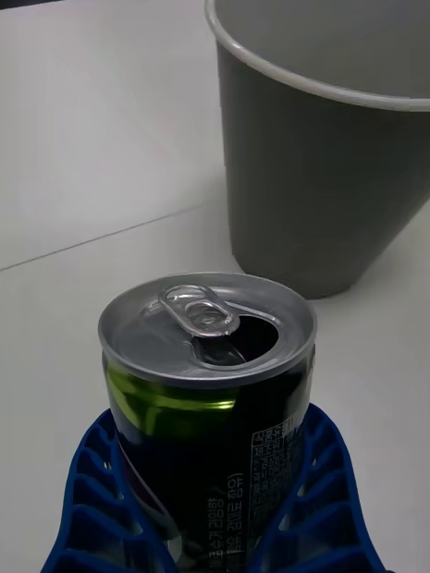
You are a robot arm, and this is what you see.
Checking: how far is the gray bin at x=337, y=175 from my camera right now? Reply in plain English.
The gray bin at x=337, y=175 sits about 0.22 m away.
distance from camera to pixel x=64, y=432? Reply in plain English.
That's 0.30 m.
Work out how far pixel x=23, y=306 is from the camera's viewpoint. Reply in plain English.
Maybe 0.36 m.
